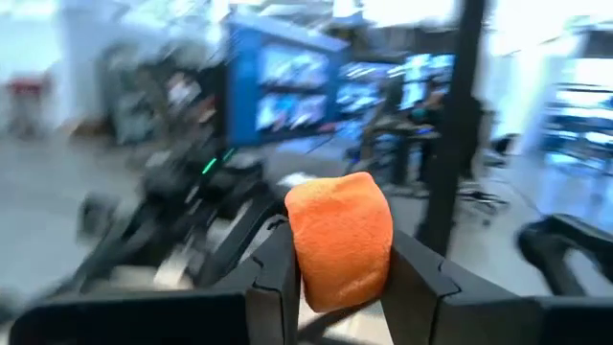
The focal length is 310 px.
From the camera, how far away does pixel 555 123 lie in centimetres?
393.8

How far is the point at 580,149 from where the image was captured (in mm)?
3866

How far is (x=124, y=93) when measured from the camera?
4598 mm

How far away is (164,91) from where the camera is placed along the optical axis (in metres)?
4.564

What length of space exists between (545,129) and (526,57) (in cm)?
96.4

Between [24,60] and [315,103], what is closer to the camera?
[315,103]

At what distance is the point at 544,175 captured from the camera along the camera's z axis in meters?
4.033

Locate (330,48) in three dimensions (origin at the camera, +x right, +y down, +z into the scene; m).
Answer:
(0.088, -0.510, 1.238)

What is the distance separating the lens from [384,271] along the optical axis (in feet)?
0.284

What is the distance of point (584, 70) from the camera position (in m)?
3.715

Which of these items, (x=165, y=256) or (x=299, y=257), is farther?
(x=165, y=256)

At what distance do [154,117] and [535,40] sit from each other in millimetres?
5240

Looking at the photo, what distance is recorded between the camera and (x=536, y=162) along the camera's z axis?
13.431 ft

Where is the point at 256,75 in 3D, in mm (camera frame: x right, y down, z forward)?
(-164, -313, 964)

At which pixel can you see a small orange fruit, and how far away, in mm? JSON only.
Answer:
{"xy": [341, 238], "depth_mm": 87}

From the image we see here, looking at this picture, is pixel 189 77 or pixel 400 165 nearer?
pixel 400 165

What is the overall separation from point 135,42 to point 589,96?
19.975 ft

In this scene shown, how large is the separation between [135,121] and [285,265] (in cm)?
540.1
